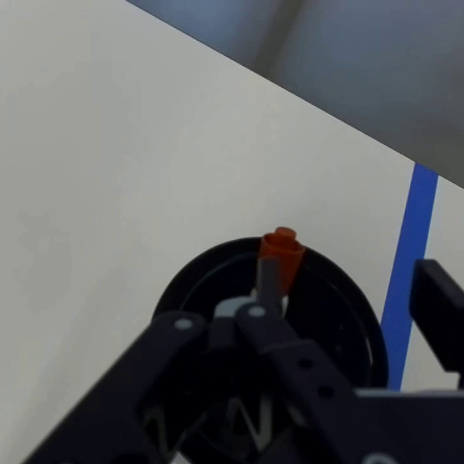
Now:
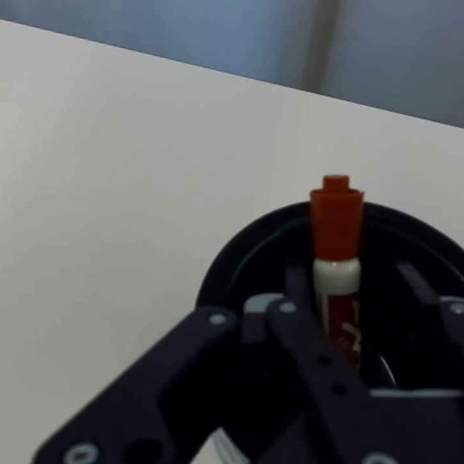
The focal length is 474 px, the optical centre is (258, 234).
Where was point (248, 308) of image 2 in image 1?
on the gripper
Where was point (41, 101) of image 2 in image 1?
[10, 33]
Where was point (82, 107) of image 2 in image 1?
[53, 50]
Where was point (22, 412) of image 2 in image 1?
out of view
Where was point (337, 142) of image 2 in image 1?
[291, 145]
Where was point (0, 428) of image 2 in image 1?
out of view
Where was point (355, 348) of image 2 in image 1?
hidden
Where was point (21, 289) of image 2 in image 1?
out of view
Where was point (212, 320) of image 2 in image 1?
on the gripper
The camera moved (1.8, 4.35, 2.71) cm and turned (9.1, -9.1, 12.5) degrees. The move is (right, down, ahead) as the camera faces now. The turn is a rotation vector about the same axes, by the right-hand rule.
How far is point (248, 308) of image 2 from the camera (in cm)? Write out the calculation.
Match in image 1: it moves with the camera, so can't triangulate
Depth ≈ 12.8 cm
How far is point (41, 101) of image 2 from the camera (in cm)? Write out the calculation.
Match in image 1: (10, 33)
Lens distortion: small
Without the rotation = (10, 33) rotated by (-9.1, 9.1, -12.5) degrees = (82, 170)
Disparity in y = 170 − 101 = 69 px
Pixels from centre = 170 − 234 = -64 px
Depth = (focal length × move down − pixels from centre × move ahead) / disparity = (474 × 4.35 − (-64) × 2.71) / 69 = (2061.9 − (-173.44)) / 69 = 2235.34 / 69 = 32.4 cm
